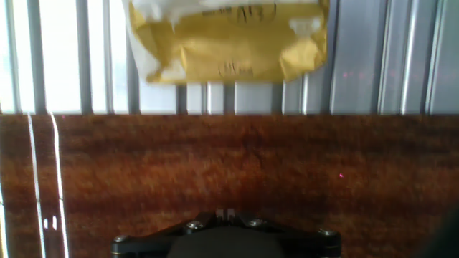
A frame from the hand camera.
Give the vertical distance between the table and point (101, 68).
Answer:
approx. 0.0 centimeters
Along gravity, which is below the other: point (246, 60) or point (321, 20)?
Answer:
point (246, 60)
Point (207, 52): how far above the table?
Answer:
approx. 3.1 centimeters
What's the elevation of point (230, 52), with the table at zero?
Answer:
approx. 3.2 centimeters
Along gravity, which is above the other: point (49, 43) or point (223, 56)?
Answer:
point (223, 56)
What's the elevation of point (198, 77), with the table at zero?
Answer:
approx. 2.7 centimeters
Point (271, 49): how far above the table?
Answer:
approx. 3.8 centimeters
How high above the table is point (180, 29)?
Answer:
approx. 4.2 centimeters
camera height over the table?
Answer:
approx. 26.8 centimeters
